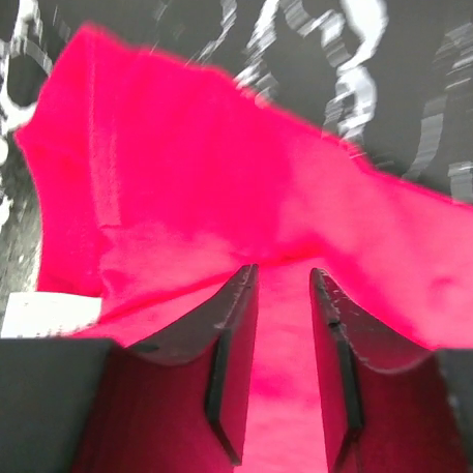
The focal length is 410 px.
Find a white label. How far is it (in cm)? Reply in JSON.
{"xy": [35, 315], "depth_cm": 17.9}
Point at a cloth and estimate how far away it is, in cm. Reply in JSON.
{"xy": [176, 182], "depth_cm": 18.7}
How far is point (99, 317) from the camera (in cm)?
18.4
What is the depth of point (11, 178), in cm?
17.4
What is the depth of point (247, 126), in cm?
19.4
